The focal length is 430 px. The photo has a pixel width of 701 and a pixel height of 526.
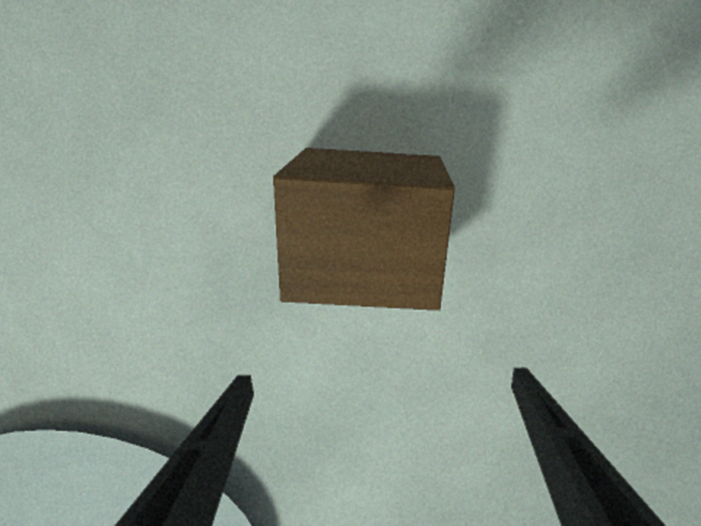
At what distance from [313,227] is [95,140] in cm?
13.5

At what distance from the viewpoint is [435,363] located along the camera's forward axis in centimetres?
26.2

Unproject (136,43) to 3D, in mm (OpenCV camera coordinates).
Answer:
(-95, -99, 205)

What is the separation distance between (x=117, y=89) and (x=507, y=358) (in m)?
0.25

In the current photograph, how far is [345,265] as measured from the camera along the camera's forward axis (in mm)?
170

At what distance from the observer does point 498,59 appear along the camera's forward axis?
19.0cm

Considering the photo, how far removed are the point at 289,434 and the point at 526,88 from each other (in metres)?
0.26

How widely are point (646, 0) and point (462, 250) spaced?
5.42 inches

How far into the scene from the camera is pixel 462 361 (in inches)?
10.22

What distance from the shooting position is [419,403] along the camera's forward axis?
276 mm

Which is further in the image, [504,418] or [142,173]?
[504,418]

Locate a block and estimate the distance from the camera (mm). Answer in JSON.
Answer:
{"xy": [362, 228], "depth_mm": 163}

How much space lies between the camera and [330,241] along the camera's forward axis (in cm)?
16.7

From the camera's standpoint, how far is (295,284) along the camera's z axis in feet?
0.58

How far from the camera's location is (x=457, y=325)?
24.9 cm

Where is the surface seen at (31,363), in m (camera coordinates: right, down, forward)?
(-0.197, 0.063, 0.290)
